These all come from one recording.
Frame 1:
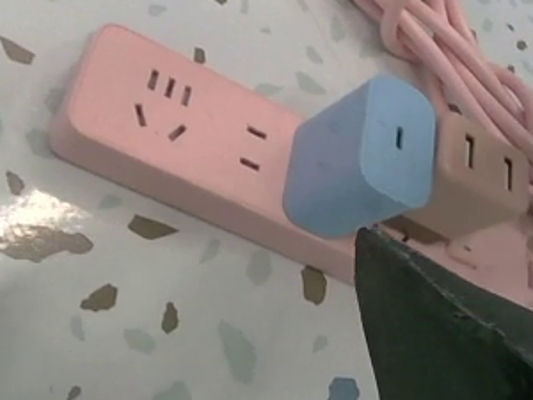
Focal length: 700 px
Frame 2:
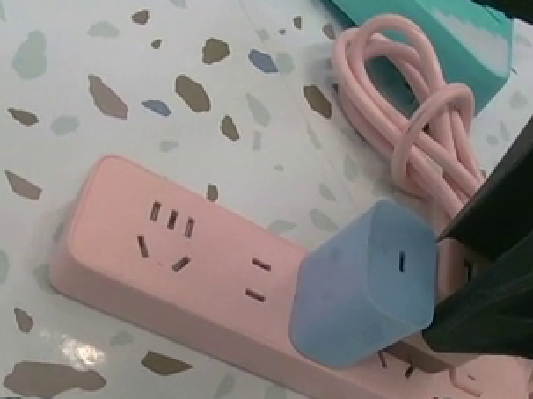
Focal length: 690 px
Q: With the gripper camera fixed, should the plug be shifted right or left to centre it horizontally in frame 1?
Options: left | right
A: left
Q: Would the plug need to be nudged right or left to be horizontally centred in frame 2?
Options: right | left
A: left
